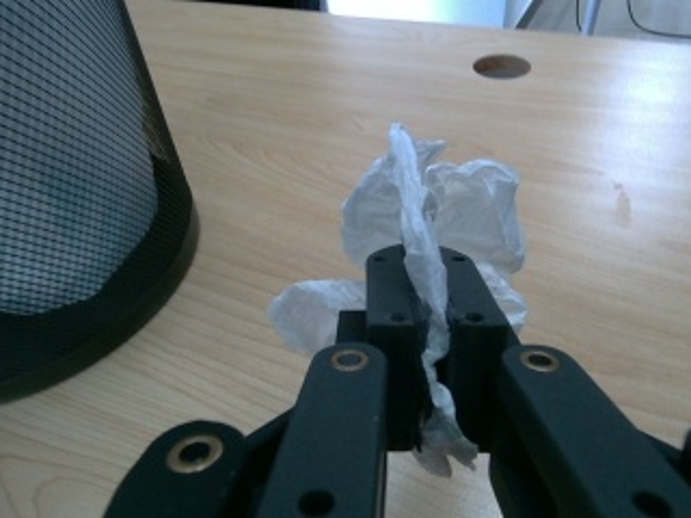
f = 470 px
What is the depth value of the spot at pixel (x=52, y=234)?
approx. 22.0 cm

Which has more distance from the camera: the spot at pixel (x=402, y=437) or the spot at pixel (x=676, y=270)?
the spot at pixel (x=676, y=270)

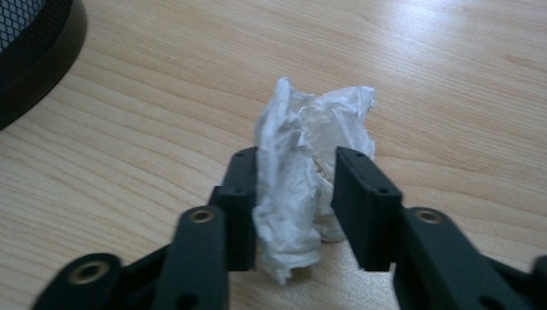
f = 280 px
What is the depth value of the spot at pixel (x=519, y=258)?
approx. 11.1 cm

Which has more distance from the camera: the spot at pixel (x=62, y=83) or the spot at pixel (x=284, y=283)?
the spot at pixel (x=62, y=83)

